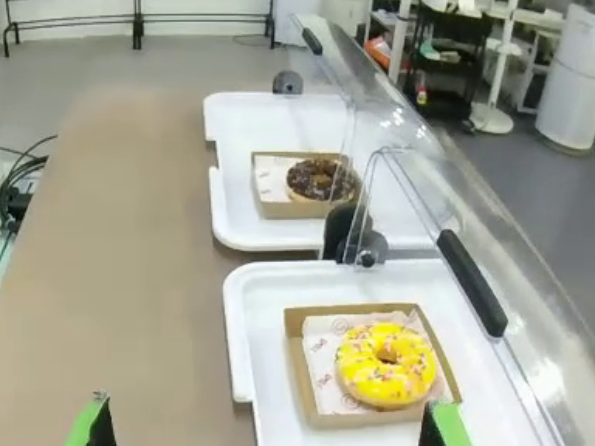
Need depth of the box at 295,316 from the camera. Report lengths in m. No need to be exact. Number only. 0.54
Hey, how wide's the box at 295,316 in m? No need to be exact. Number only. 0.15
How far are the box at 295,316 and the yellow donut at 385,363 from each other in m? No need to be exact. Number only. 0.10
